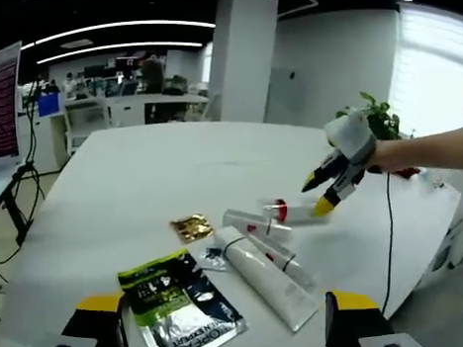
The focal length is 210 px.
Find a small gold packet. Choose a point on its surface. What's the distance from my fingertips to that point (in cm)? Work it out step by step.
Where the fingertips would meet: pixel (224, 281), depth ≈ 12.4 cm
Small gold packet: pixel (194, 226), depth ≈ 37.7 cm
Ahead = object depth - fingertip depth = 37.7 - 12.4 = 25.3 cm
Right of the fingertips ≈ -5.9 cm
Down from the fingertips ≈ -0.2 cm
Total distance = √(ahead² + right² + down²) = √(25.3² + (-5.9)² + (-0.2)²) = 26.0 cm
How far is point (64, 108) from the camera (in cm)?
131.0
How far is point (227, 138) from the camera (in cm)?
88.8
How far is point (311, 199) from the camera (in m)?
0.51
